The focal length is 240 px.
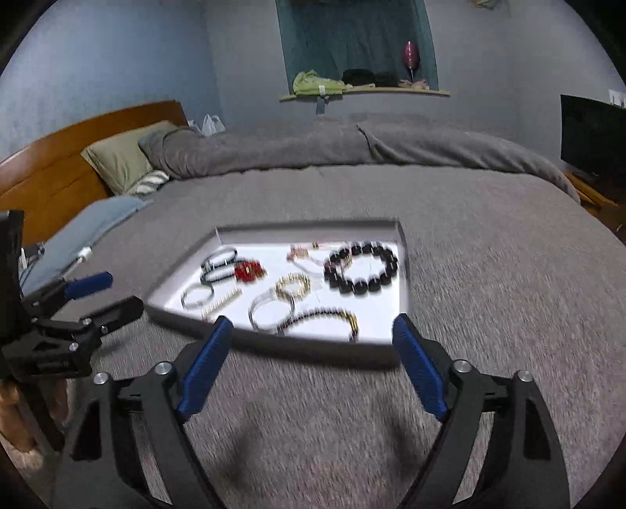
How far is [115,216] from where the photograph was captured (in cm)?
64.8

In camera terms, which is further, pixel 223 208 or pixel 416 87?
pixel 416 87

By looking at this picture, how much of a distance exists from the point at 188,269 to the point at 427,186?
19.92 inches

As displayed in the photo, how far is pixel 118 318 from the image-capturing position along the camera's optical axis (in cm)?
12.1

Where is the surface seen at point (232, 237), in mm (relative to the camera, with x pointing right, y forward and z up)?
(-126, 381, 32)

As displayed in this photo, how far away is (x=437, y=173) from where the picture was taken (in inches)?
21.99

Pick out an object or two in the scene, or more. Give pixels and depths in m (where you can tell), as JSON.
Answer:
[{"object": "tray", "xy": [313, 346], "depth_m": 0.169}, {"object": "wooden headboard", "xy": [58, 156]}]

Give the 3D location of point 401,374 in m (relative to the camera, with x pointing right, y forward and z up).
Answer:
(0.068, 0.154, -0.087)

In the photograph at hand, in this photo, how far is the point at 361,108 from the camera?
1.89 m

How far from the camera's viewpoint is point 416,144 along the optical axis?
0.63 metres

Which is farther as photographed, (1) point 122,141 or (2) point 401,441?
(1) point 122,141

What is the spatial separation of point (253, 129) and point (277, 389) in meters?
1.30

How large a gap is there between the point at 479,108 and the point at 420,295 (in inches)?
95.63

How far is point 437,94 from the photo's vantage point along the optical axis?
159.9cm

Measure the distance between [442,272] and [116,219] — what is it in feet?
3.09

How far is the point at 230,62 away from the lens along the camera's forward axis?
175.3 centimetres

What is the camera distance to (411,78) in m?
1.97

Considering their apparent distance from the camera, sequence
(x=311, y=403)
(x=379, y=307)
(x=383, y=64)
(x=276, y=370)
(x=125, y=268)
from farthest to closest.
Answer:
1. (x=383, y=64)
2. (x=125, y=268)
3. (x=379, y=307)
4. (x=276, y=370)
5. (x=311, y=403)
